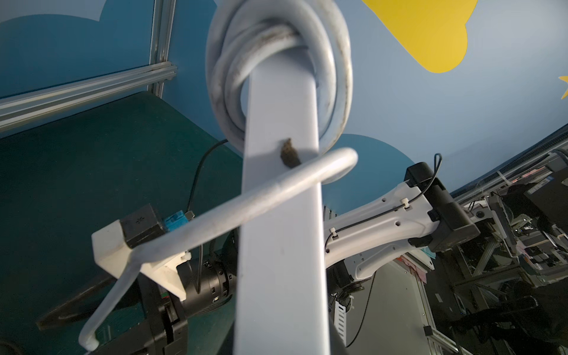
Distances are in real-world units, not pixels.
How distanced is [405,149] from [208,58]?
2.251ft

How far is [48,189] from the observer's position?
35.5 centimetres

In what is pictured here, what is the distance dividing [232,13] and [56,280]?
440 millimetres

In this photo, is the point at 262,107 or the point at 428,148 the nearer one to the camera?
the point at 262,107

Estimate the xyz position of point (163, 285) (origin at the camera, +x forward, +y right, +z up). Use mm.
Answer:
(178, -104, -78)

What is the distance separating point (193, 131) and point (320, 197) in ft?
2.140

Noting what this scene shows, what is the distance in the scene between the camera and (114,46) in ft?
1.514

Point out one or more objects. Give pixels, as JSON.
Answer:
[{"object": "cord", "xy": [260, 48]}, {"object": "strip", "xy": [282, 215]}]

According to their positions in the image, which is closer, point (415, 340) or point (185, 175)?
point (185, 175)

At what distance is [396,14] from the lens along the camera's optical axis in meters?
0.449

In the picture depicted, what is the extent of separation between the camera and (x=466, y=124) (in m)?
0.542

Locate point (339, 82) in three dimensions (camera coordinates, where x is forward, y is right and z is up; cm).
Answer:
(7.4, 2.2, 3.8)

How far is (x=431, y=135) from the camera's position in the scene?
1.892 feet

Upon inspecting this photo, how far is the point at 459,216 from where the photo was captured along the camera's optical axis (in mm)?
269

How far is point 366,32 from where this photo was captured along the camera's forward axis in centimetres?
47.8

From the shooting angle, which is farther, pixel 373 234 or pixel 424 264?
pixel 424 264

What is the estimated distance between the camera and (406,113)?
55.8cm

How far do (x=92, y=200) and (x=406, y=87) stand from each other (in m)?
0.758
